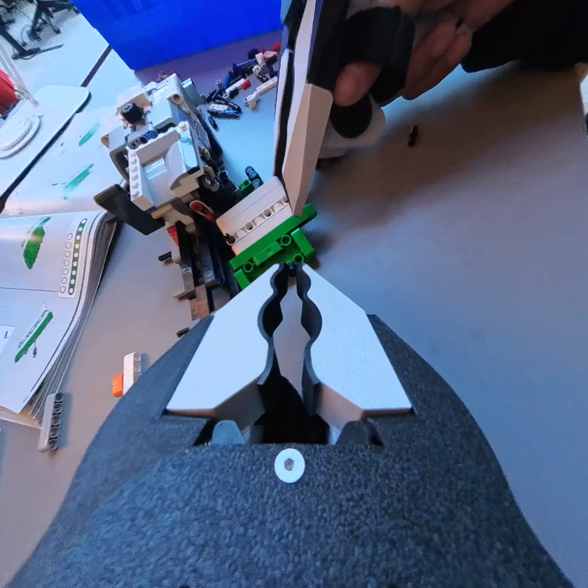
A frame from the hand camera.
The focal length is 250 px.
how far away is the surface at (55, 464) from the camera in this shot 17.2 cm
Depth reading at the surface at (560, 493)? 10.4 cm
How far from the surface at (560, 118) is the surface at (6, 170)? 61.2 cm
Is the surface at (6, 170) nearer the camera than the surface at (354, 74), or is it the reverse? the surface at (354, 74)
